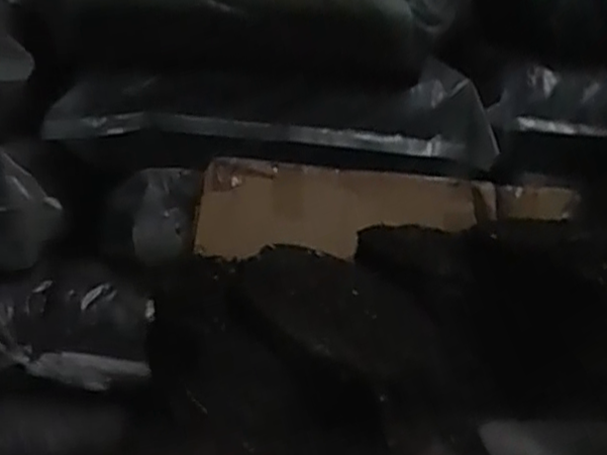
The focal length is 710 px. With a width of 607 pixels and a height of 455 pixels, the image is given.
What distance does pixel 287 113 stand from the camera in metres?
1.04

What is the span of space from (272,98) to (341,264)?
34.6 cm

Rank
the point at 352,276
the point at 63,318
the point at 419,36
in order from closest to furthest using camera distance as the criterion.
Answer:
the point at 352,276, the point at 419,36, the point at 63,318

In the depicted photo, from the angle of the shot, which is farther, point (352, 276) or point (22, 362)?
point (22, 362)

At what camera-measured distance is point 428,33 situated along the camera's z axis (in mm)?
968

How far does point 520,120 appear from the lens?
1.07m

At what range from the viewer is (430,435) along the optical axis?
0.77m

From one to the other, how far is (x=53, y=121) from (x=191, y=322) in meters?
0.44

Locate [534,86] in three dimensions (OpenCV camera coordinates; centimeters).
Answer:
(34.4, -21.0, 107.3)

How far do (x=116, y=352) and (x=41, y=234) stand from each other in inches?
8.11

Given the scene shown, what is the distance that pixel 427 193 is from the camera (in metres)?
1.04

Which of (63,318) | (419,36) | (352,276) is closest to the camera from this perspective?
(352,276)

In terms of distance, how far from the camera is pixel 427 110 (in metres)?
1.07

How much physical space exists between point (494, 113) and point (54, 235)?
2.219 feet

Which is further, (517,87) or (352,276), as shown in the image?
(517,87)

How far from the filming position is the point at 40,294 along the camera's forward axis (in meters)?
1.06

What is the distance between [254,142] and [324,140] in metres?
0.10

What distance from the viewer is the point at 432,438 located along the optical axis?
770 millimetres

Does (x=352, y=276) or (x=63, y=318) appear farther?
(x=63, y=318)

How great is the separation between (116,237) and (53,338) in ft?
0.58

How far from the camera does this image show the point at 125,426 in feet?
3.45

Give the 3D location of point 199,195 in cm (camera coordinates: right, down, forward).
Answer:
(-15.0, -4.6, 101.8)

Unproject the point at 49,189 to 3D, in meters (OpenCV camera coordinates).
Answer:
(-0.366, -0.055, 1.014)
